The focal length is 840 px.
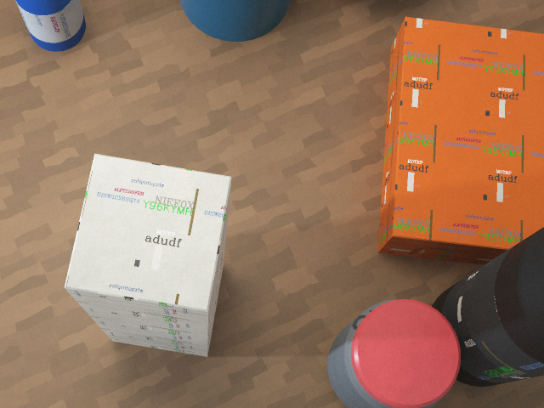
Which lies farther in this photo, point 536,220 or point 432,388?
point 536,220

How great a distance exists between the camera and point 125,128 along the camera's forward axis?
631mm

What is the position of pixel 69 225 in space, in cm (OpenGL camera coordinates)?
(-14.7, -1.6, -60.8)

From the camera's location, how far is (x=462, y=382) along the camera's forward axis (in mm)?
597

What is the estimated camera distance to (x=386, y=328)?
50.3 centimetres

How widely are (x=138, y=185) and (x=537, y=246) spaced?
0.660 ft

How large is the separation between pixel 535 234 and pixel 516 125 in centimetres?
18.0

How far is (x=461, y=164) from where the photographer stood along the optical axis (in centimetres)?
58.8

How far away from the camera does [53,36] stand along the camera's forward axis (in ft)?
2.03

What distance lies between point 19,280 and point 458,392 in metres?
0.32

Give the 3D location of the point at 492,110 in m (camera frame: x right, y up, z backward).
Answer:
(0.157, 0.066, -0.601)

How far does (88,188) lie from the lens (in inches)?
15.70

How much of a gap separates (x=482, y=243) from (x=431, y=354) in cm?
10.8

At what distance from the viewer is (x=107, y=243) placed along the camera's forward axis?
0.39m

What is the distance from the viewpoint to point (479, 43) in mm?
615

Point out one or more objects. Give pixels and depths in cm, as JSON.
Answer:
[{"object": "box", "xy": [150, 252], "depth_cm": 39.2}, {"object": "jar", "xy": [394, 357], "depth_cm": 49.8}]

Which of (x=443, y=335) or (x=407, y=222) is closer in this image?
(x=443, y=335)
